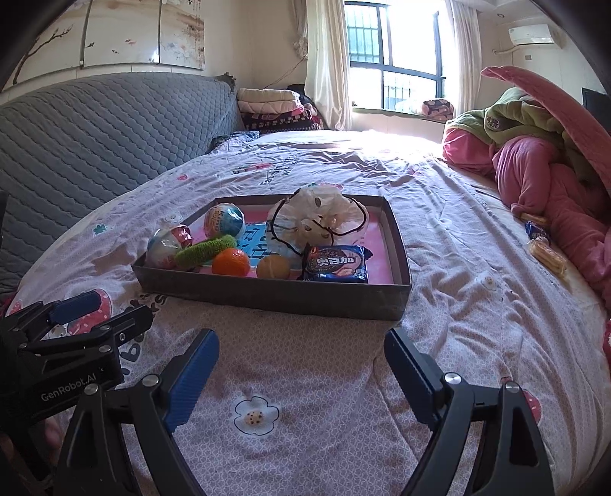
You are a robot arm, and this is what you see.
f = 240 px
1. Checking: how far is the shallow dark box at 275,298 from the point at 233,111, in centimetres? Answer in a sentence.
The point at 233,111 lies at a distance from the shallow dark box at 275,298 of about 184.4 centimetres.
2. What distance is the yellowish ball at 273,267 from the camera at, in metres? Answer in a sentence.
The z-distance from the camera to the yellowish ball at 273,267 is 0.210 metres.
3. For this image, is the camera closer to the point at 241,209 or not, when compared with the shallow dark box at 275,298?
nope
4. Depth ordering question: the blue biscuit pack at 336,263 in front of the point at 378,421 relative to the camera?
nope
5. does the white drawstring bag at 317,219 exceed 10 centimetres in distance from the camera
yep
